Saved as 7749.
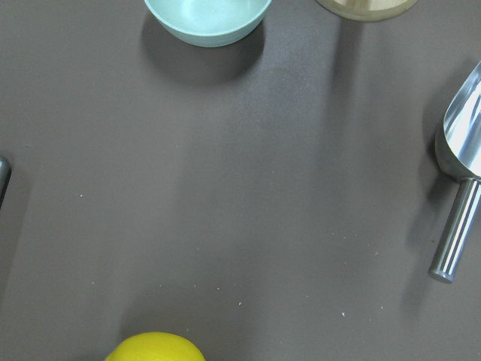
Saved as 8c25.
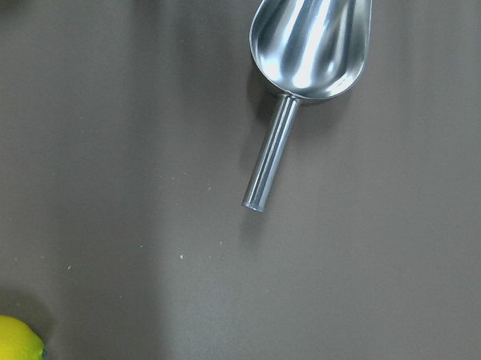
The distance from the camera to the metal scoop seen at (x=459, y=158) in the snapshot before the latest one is 11.8 inches.
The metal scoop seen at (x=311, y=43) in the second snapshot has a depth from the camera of 12.3 inches.
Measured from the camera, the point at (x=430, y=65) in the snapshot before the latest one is 14.7 inches away.
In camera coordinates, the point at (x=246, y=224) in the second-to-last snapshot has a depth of 13.5 inches.
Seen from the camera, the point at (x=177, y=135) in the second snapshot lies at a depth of 13.0 inches.
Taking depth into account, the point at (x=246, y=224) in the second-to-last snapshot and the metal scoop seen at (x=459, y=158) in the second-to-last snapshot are 7.8 inches apart.
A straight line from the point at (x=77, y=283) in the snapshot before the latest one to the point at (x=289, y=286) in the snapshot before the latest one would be 8.0 inches long.
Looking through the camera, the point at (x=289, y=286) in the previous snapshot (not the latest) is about 13.0 inches away.
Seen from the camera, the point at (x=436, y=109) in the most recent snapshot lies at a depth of 13.6 inches.
